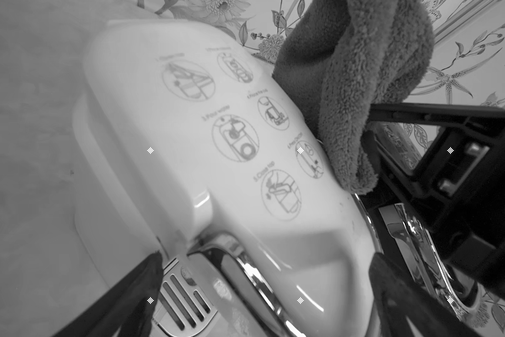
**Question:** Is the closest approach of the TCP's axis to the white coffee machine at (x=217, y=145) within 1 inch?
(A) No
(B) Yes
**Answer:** (A) No

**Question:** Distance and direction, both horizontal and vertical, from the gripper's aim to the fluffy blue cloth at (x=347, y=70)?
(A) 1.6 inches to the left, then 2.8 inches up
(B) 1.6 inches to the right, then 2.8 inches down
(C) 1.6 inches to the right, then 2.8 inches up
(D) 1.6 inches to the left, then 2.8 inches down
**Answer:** (C) 1.6 inches to the right, then 2.8 inches up

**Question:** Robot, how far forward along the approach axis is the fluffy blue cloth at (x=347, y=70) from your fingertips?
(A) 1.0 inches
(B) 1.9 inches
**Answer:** (B) 1.9 inches

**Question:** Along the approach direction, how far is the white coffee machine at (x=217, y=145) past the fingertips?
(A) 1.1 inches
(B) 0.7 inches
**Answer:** (B) 0.7 inches

